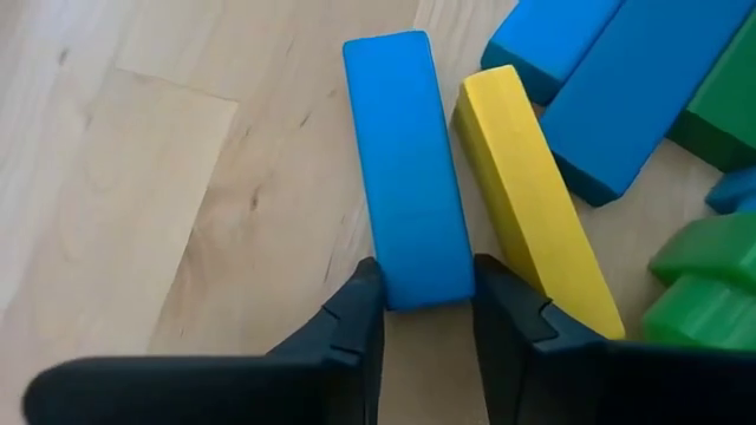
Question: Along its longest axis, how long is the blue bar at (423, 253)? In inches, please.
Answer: Somewhere around 2.8 inches.

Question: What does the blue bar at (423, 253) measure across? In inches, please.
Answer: It measures about 0.9 inches.

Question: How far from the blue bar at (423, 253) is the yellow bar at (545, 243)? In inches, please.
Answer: Roughly 1.1 inches.

